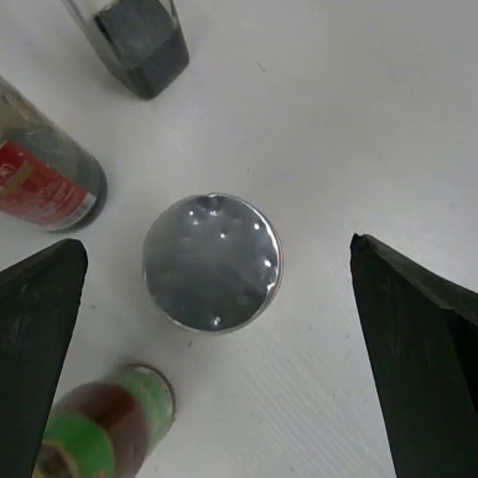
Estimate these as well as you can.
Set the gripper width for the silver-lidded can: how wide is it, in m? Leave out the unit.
0.056

